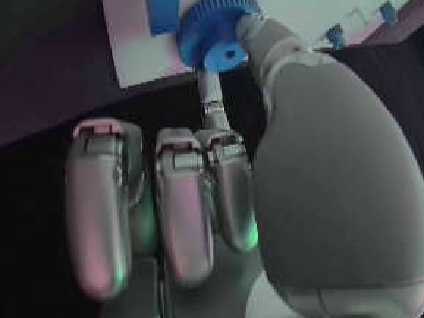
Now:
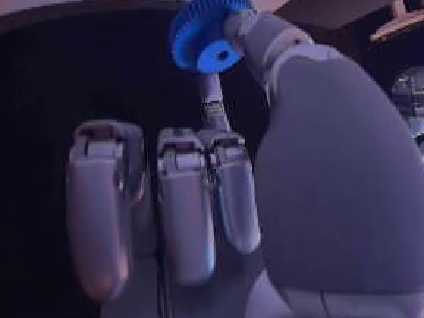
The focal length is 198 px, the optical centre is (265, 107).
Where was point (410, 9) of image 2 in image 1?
out of view
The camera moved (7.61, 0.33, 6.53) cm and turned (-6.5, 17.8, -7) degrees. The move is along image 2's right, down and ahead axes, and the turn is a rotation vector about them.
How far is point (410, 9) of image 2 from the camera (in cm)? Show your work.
In image 1: out of view, so can't triangulate
Depth by eye ≈ 127.2 cm
